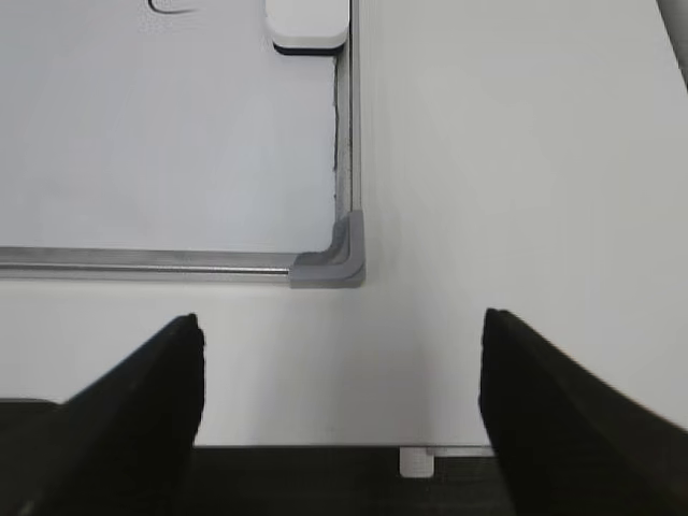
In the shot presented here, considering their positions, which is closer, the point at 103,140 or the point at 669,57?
the point at 103,140

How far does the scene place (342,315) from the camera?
326mm

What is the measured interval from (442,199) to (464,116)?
7.5cm

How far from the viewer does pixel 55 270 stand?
32.2cm

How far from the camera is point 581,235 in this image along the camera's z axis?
35.8 cm

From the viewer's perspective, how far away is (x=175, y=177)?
35.5 centimetres

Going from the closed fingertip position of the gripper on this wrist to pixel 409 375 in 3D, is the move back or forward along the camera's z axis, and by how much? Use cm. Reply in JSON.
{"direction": "forward", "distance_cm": 19.2}

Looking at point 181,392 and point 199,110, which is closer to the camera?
point 181,392

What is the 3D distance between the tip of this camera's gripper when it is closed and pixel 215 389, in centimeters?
20.6

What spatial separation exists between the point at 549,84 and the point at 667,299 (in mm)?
180

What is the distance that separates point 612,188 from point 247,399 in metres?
0.284

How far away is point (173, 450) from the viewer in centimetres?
10.0

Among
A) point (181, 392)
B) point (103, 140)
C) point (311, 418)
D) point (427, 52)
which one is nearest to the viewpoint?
point (181, 392)

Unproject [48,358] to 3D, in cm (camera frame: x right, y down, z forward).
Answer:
(-17.1, 6.9, 30.7)

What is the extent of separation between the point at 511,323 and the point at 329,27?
0.346m

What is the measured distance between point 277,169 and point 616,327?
24.0 cm

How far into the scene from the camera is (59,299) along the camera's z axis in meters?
0.321

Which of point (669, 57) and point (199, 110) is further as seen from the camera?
point (669, 57)

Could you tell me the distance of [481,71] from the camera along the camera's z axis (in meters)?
0.414

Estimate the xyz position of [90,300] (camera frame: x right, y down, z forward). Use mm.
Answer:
(-155, 38, 322)

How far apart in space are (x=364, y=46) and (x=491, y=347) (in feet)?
1.163

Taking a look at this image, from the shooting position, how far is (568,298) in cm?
33.9

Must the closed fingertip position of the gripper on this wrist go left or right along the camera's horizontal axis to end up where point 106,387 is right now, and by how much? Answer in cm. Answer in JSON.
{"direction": "left", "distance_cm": 3.8}

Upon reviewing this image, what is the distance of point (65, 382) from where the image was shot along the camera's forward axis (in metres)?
0.302

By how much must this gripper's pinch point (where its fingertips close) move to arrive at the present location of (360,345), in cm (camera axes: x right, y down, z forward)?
(1.0, 3.9, 19.8)

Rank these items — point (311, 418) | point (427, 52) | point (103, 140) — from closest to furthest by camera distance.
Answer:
point (311, 418) → point (103, 140) → point (427, 52)

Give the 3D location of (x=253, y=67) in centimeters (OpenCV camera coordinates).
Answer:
(-7.0, -12.9, 39.7)
